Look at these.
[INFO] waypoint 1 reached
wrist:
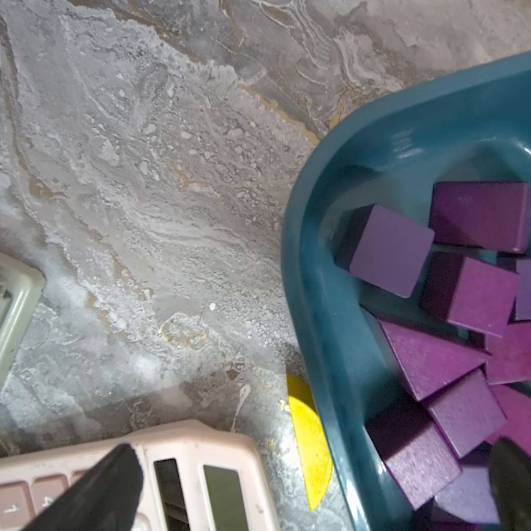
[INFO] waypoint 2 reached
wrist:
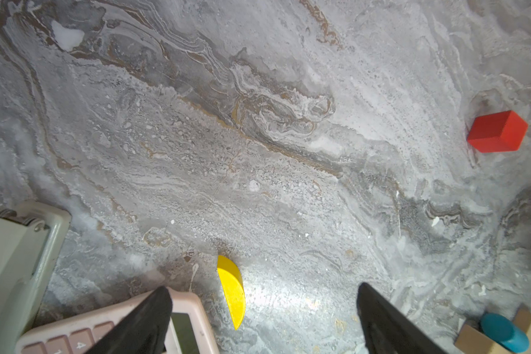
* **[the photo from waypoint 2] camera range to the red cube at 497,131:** 20.5 centimetres
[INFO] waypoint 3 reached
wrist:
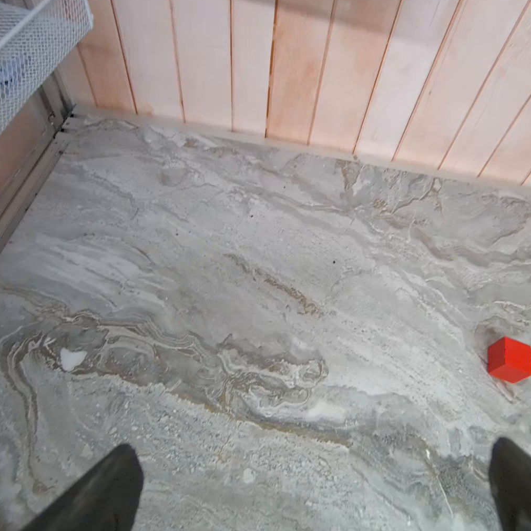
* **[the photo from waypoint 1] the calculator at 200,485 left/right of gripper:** Left
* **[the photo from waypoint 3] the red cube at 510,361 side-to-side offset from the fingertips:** 18.9 centimetres to the right
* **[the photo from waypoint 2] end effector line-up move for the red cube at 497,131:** 24.2 centimetres to the right / 3.8 centimetres up
